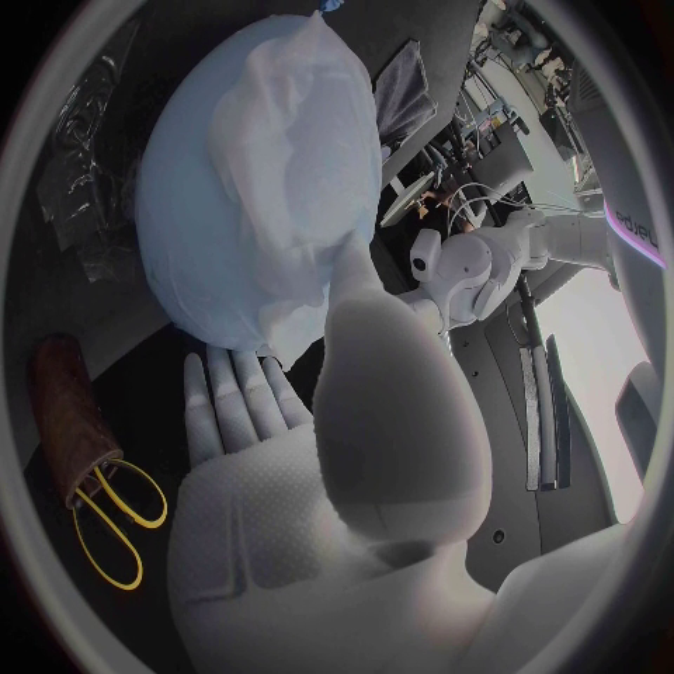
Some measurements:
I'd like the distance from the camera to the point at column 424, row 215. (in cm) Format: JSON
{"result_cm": 204.7}
